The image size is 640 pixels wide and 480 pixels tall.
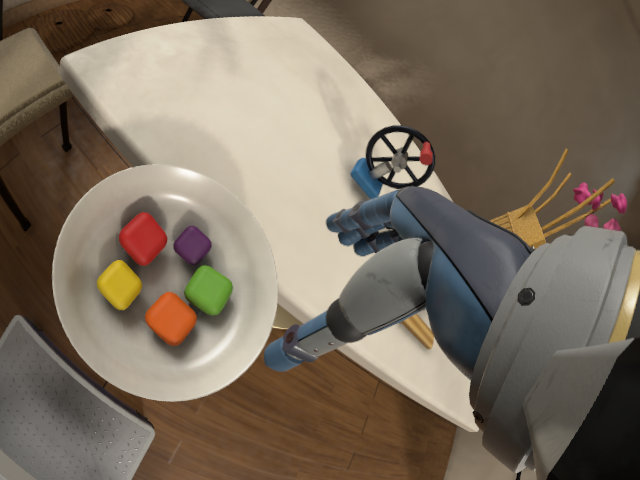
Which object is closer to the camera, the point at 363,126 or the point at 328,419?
the point at 363,126

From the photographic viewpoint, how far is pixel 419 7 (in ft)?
4.099

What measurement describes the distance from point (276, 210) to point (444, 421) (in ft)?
8.991

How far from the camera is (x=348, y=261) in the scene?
1.709 feet

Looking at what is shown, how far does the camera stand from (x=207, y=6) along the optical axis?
86.4 centimetres

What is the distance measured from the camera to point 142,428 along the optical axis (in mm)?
531

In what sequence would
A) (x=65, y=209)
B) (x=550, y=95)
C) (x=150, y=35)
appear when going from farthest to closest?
(x=550, y=95) > (x=65, y=209) > (x=150, y=35)

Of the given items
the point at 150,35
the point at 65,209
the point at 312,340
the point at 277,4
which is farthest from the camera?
the point at 277,4

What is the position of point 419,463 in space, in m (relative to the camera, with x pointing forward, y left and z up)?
(1.524, -0.854, -1.919)

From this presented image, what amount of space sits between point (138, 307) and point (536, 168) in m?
2.665

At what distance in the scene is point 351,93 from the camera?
84.8 cm

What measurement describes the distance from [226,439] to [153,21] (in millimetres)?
2689

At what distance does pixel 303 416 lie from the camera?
110.9 centimetres

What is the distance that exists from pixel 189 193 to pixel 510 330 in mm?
342

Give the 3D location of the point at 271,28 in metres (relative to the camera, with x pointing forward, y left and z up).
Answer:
(0.664, 0.164, 0.717)

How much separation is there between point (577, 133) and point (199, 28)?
262.9 centimetres

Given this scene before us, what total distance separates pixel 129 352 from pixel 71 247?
0.414 ft

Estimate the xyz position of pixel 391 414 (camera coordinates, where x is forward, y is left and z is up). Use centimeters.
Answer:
(151.1, -51.0, -124.4)

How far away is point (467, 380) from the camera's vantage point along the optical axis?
2.517 ft

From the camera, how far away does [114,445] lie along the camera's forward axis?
0.438 m

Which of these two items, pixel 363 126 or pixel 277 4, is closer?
pixel 363 126

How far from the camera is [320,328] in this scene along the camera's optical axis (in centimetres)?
9.8

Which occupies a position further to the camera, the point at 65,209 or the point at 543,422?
the point at 65,209
